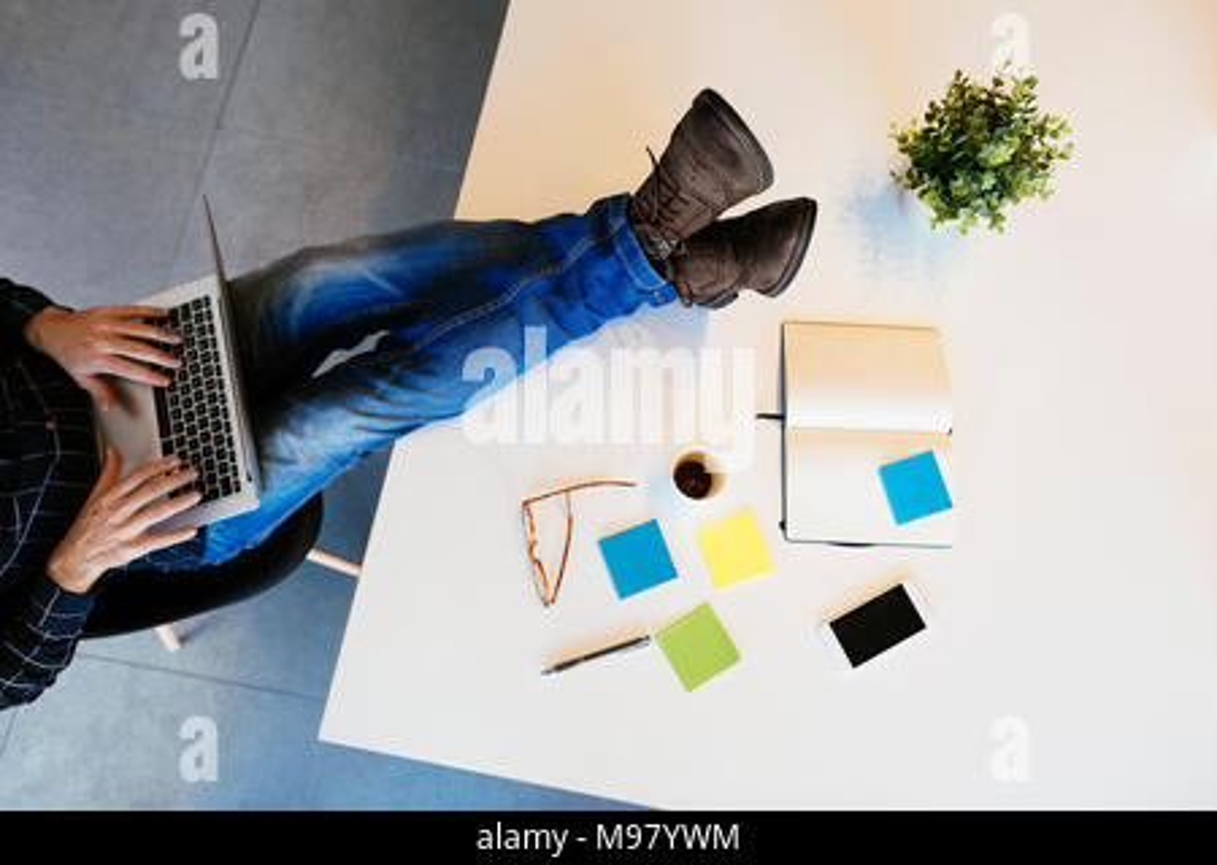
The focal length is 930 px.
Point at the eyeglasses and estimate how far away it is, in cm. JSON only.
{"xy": [566, 544], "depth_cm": 115.6}
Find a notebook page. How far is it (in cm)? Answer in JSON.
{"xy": [866, 377], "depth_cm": 115.8}
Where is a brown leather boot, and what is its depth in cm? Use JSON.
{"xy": [699, 177], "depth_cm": 109.9}
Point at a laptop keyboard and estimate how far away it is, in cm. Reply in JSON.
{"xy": [198, 404], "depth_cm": 117.7}
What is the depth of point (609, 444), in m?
1.177
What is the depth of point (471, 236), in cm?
120.0
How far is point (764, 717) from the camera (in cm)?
112.8
